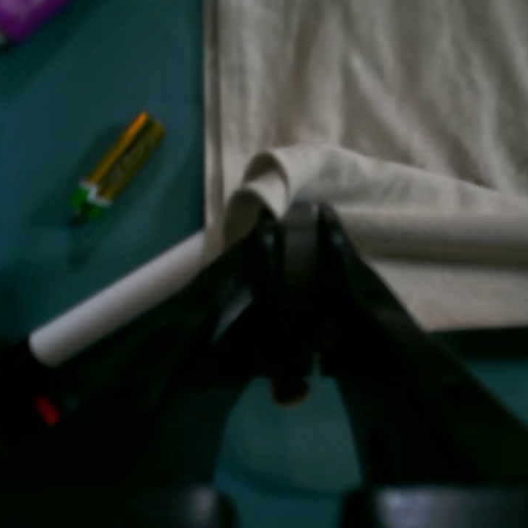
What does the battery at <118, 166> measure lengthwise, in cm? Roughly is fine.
5

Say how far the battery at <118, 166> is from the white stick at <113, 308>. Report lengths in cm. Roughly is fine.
6

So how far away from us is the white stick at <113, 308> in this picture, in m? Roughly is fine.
0.16

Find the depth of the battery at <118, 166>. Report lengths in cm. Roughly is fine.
17

